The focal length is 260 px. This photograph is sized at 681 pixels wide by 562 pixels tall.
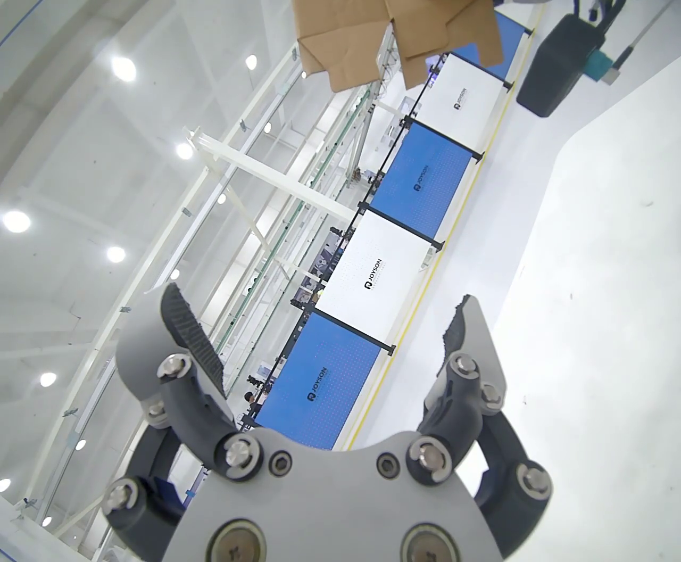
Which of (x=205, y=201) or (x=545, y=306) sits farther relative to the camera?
(x=205, y=201)

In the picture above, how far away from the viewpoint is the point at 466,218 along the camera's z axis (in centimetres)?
271.7

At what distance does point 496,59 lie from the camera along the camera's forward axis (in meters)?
0.183

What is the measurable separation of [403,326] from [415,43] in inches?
113.63

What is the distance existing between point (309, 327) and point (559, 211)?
256.0 centimetres

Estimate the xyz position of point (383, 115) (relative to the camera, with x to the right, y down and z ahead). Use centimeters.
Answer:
(115.7, -382.9, 552.5)

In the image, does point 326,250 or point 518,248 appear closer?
point 518,248

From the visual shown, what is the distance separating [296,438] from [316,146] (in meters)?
5.635

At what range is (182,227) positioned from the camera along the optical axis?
4.079 meters

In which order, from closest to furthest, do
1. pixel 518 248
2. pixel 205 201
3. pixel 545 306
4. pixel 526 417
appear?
pixel 526 417
pixel 545 306
pixel 518 248
pixel 205 201

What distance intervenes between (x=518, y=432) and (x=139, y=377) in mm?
454

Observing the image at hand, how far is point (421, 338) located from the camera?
92.33 inches

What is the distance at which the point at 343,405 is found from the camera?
2.768 meters

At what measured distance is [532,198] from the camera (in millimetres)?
1785

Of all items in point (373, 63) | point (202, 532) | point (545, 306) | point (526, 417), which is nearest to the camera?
point (202, 532)

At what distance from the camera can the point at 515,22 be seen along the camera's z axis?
3180 mm

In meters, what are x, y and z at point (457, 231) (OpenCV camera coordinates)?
(1.397, -0.627, 2.792)

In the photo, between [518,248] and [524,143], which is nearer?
[518,248]

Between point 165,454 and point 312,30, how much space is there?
0.924ft

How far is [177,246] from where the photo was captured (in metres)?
4.123

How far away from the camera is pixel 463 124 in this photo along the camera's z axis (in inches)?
124.46

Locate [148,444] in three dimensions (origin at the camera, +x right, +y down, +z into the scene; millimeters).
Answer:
(-57, 49, 76)

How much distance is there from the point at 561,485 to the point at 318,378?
267.7cm
